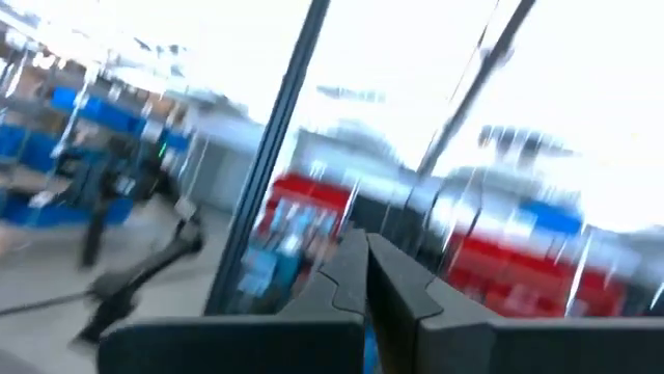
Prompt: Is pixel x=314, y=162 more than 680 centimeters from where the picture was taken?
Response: No

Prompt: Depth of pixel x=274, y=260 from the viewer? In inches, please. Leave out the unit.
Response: 105.7

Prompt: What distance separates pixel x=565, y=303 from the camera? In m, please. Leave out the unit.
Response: 2.949

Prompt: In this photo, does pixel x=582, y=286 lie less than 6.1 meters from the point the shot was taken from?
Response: Yes

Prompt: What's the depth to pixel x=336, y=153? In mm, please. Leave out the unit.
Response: 3772

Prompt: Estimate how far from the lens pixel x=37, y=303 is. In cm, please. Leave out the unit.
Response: 243.6

